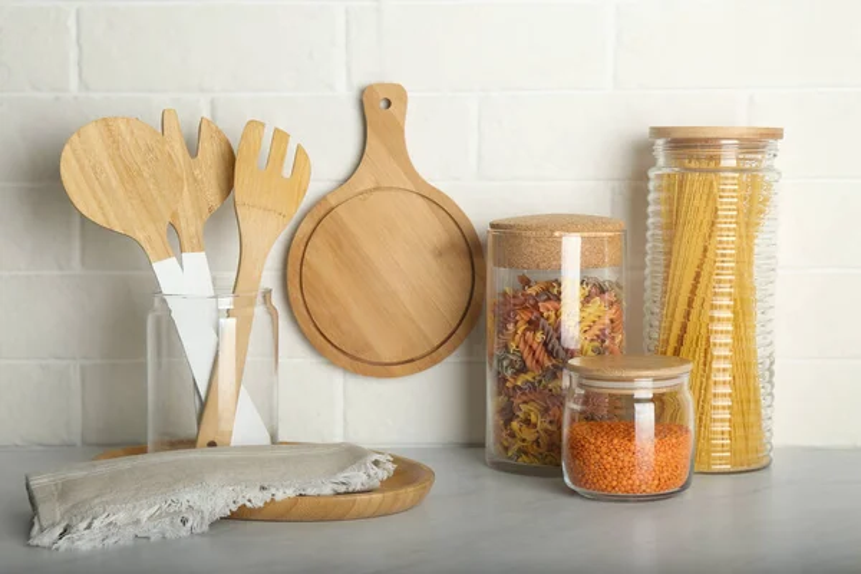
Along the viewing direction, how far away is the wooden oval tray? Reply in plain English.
Its depth is about 137 centimetres.
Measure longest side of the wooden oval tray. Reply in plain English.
Roughly 26 centimetres.
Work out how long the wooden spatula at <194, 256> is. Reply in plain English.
My estimate is 30 centimetres.
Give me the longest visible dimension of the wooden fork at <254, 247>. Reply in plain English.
Estimated 28 centimetres.
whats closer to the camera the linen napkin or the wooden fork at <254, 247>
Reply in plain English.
The linen napkin, by the look of it.
